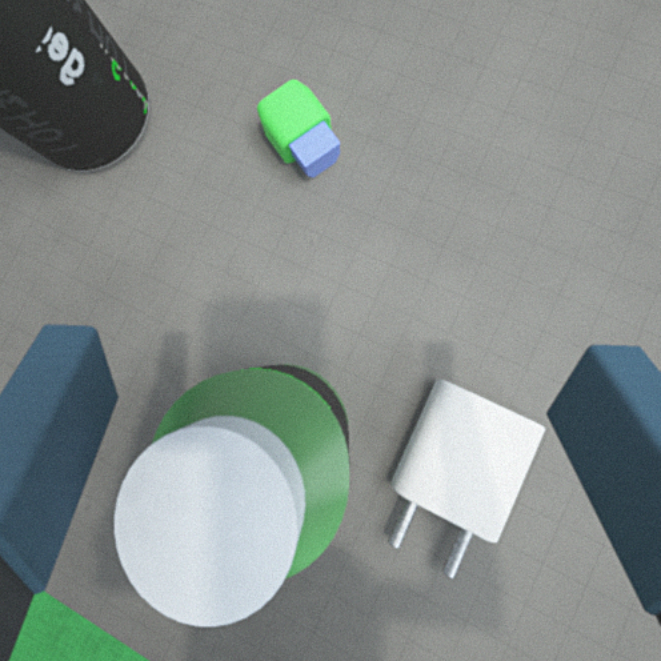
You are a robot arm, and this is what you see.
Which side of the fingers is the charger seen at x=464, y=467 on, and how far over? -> 4.7 cm right
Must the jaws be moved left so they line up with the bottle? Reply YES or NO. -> YES
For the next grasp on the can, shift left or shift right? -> left
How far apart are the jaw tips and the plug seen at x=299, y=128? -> 10.9 cm
